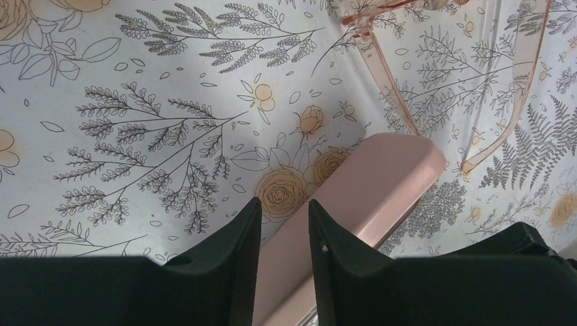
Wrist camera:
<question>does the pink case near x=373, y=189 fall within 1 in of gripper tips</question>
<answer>no</answer>
